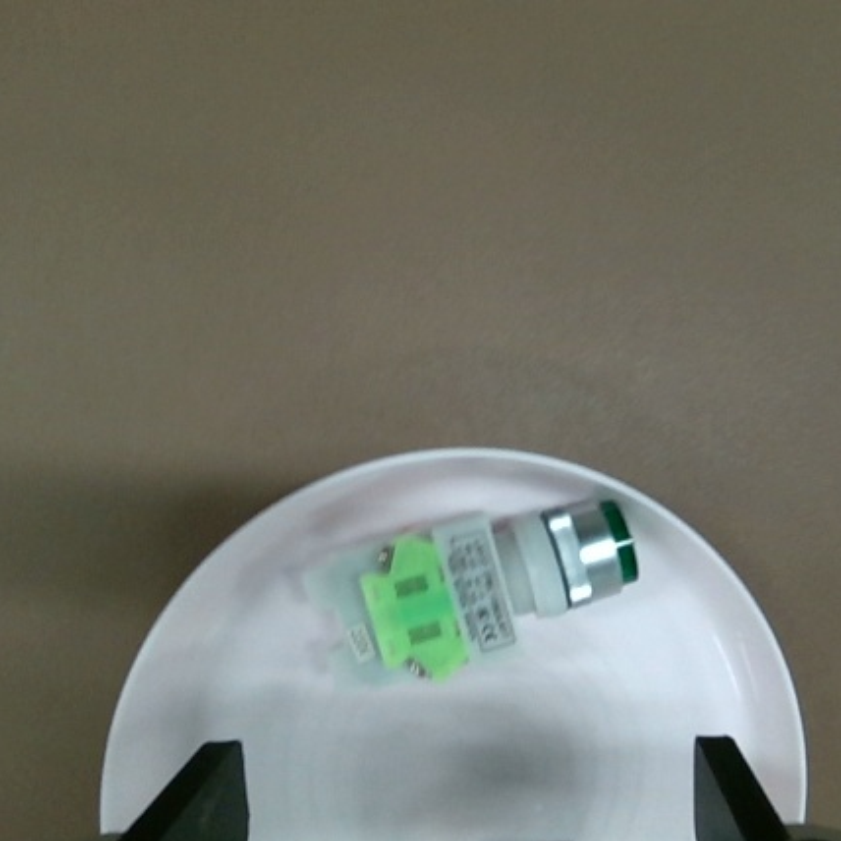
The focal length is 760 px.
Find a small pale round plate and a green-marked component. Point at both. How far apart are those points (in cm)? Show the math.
Small pale round plate: pixel (551, 745), depth ≈ 21.8 cm
Green-marked component: pixel (411, 614), depth ≈ 18.4 cm
Offset in the image plane ≈ 5.6 cm
Depth offset = 21.8 − 18.4 = 3.4 cm
Straight-line distance = √(offset in the image plane² + depth offset²) = √(5.6² + 3.4²) = 6.6 cm
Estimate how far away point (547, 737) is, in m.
0.218
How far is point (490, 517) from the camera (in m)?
0.199
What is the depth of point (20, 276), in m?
0.202
